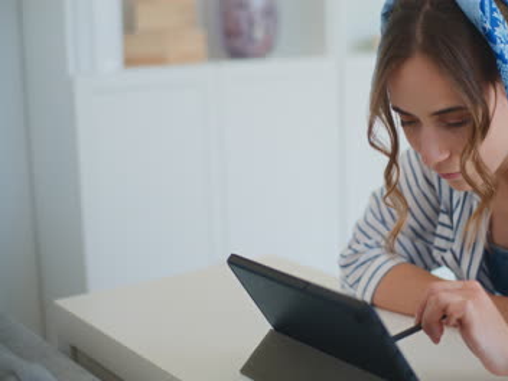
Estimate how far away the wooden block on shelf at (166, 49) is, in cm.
281.1
